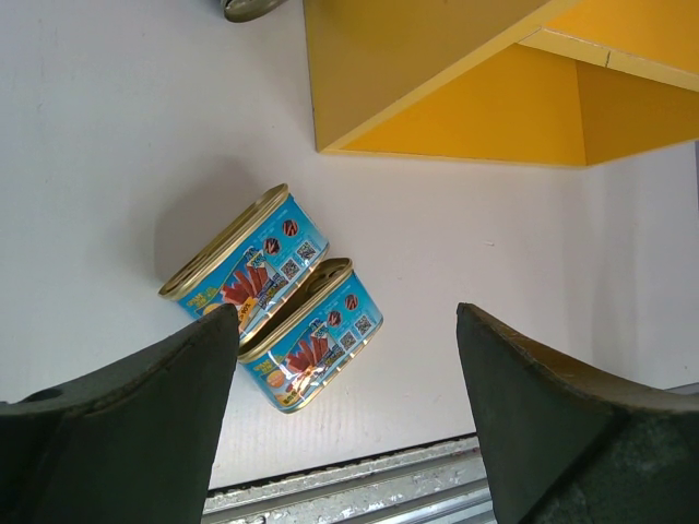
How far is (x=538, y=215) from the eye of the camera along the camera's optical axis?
456 mm

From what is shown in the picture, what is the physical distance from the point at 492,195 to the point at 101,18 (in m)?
0.35

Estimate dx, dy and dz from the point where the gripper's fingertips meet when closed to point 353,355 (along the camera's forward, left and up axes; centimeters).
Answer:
(13.0, -0.3, -4.2)

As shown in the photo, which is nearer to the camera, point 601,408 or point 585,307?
point 601,408

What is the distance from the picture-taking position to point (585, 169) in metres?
0.50

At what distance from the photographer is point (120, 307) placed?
0.26 meters

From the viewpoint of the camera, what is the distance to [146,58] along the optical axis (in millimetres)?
274

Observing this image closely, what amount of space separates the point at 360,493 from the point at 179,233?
0.24 meters

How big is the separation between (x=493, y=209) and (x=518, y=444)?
35.6 cm

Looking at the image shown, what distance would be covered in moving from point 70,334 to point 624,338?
22.71 inches

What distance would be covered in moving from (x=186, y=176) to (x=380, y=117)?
0.13 meters

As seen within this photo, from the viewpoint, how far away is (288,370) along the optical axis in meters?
0.26

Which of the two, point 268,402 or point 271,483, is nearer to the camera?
point 268,402

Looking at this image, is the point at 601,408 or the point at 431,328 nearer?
the point at 601,408

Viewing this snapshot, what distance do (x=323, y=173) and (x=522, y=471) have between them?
10.73 inches

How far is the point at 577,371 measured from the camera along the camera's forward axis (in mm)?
87

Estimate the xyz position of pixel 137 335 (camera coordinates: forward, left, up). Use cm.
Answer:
(26.3, 13.4, -4.5)

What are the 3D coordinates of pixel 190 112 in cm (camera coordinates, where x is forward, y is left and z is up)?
(28.5, 11.0, 10.1)

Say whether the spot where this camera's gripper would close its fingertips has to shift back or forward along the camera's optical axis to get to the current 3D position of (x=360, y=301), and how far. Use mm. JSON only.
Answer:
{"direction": "forward", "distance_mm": 134}

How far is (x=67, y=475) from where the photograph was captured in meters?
0.06

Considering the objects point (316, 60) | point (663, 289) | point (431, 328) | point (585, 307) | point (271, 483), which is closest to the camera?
point (271, 483)

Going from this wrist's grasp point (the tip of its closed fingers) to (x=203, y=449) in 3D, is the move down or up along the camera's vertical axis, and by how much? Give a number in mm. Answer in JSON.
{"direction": "down", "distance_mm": 31}

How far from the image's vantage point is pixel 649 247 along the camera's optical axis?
1.857 feet

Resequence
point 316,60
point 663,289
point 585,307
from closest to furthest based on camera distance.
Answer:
1. point 316,60
2. point 585,307
3. point 663,289

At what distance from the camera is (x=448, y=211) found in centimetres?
39.4

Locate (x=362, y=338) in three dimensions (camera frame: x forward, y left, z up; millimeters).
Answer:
(283, -6, -51)

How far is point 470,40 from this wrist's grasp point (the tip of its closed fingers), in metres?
0.13
